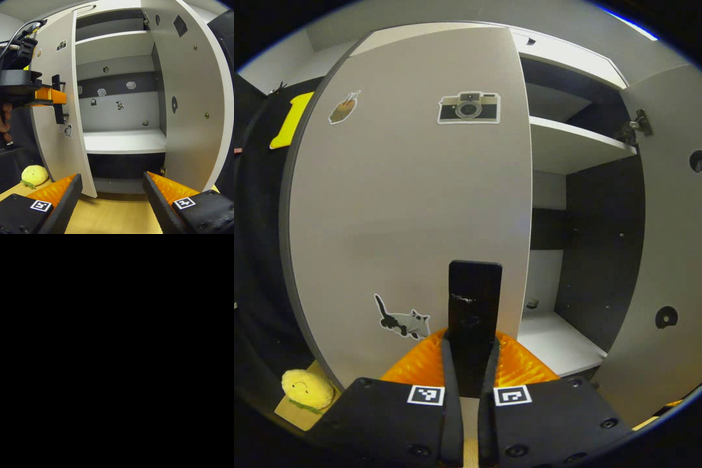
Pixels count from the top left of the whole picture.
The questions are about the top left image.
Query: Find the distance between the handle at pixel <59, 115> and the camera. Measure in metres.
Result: ~0.290 metres
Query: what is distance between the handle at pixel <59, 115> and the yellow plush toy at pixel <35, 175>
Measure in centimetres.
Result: ~56.9 centimetres
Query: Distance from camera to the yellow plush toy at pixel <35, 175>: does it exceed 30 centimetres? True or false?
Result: true
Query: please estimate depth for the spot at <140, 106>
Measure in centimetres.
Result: ~63.7 centimetres
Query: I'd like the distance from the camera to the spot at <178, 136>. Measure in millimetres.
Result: ~242 millimetres
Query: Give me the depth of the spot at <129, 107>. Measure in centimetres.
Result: ~64.9 centimetres
